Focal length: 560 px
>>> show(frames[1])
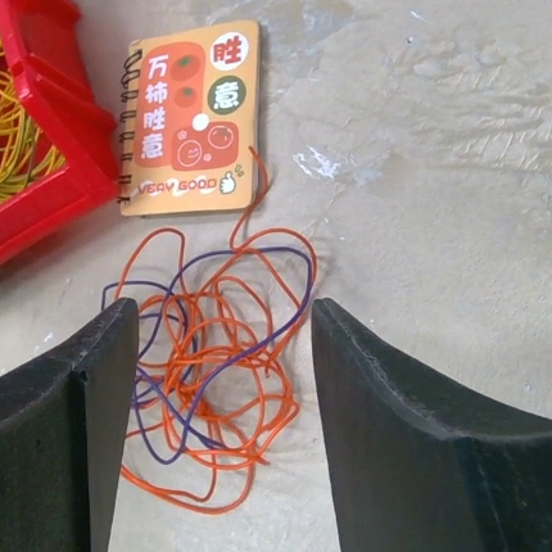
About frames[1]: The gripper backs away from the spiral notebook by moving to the right.
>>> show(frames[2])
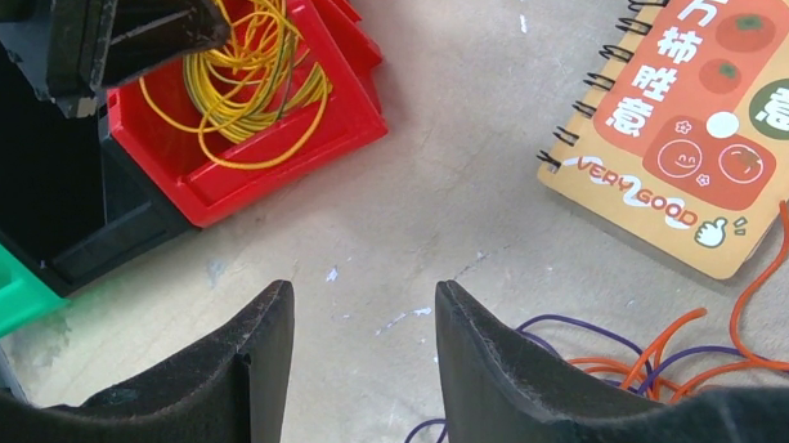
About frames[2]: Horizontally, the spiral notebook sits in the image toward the right.
